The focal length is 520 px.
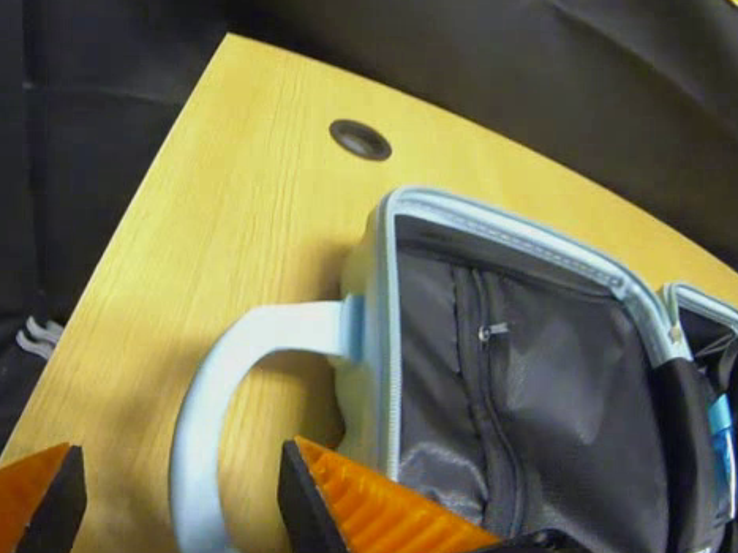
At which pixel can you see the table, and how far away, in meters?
[199, 233], 0.246 meters

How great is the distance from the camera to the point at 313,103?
0.404 m

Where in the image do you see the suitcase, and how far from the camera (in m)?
(531, 406), 0.220 m

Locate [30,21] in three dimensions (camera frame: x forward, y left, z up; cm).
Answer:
(35.9, 32.3, 30.1)

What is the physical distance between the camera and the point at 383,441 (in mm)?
148

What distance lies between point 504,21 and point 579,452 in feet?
1.492

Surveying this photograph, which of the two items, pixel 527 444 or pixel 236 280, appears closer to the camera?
pixel 527 444

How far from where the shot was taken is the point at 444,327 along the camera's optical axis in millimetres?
231

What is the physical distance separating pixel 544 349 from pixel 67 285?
0.712m

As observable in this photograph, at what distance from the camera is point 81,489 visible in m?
0.118

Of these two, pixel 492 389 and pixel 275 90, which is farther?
pixel 275 90

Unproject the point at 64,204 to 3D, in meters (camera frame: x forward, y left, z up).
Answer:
(0.561, 0.396, 0.106)

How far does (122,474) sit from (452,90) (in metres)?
0.514

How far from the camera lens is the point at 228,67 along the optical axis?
387 mm

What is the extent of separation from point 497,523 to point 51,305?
30.46 inches

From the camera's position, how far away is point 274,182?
1.002 ft

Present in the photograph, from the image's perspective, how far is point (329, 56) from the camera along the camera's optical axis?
0.481m

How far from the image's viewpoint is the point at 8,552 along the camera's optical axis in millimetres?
66

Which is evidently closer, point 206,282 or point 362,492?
point 362,492
